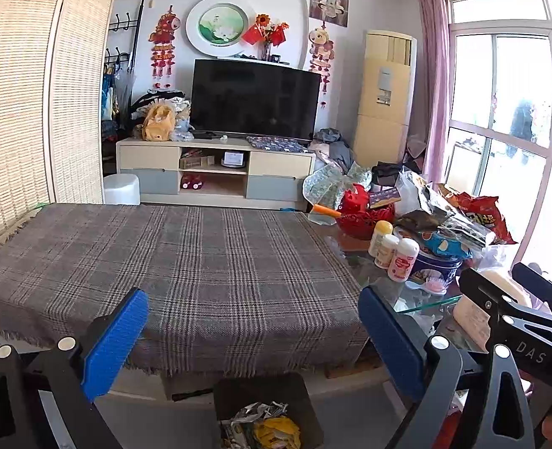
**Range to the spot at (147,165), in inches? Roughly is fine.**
The spot at (147,165) sits about 65in away.

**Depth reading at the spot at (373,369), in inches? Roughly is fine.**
Around 29in.

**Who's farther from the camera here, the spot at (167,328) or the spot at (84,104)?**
The spot at (84,104) is the more distant one.

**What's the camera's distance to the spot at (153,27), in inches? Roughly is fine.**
63in.

